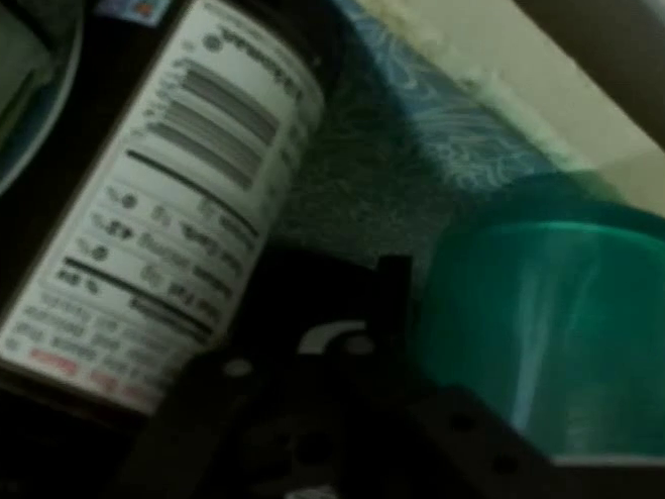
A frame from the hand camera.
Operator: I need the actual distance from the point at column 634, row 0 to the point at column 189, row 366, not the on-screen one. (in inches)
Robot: About 7.8 inches, straight-line.
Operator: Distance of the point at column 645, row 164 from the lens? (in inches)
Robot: Close to 6.6 inches.
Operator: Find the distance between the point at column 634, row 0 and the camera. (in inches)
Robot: That's 9.2 inches.
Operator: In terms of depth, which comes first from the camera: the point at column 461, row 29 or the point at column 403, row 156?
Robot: The point at column 461, row 29 sits closer.
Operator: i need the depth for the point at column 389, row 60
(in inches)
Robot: Depth: 5.7 inches.
